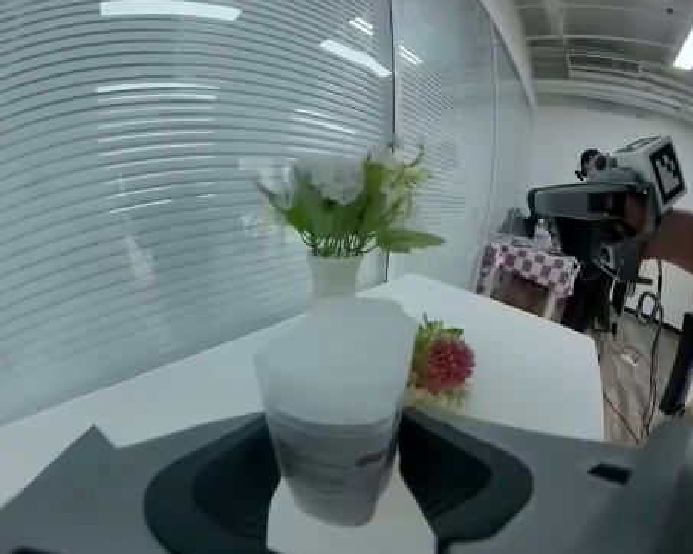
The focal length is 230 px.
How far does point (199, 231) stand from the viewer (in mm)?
359

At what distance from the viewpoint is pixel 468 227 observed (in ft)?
4.03

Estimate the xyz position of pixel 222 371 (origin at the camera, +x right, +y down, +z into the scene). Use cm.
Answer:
(-20.4, 15.1, 33.2)

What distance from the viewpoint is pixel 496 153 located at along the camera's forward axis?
1.33 meters

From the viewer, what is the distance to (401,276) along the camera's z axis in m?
0.81

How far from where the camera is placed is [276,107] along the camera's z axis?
39.3cm

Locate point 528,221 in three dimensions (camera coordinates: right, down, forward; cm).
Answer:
(262.9, -86.5, 287.5)

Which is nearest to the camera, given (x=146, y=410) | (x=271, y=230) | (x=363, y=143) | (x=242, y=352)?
(x=146, y=410)

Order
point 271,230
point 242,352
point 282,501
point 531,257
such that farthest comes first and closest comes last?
point 531,257, point 271,230, point 242,352, point 282,501

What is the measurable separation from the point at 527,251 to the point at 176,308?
1.99 meters

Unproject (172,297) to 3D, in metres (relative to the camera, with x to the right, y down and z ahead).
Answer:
(-0.303, 0.030, 0.344)

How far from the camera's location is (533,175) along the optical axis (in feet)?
9.24

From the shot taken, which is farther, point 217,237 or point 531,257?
point 531,257

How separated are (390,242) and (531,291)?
3087 millimetres

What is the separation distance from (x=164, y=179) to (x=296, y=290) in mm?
343

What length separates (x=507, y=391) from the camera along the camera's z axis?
0.30 metres

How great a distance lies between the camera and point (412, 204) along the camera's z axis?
20.6cm

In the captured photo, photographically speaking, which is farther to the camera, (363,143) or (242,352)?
(363,143)

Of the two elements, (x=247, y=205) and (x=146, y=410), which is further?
(x=247, y=205)

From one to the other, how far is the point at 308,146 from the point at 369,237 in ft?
1.15

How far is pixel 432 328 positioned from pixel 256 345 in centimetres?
31.5

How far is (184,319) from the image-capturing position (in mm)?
366

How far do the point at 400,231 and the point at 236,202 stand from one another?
0.32 metres
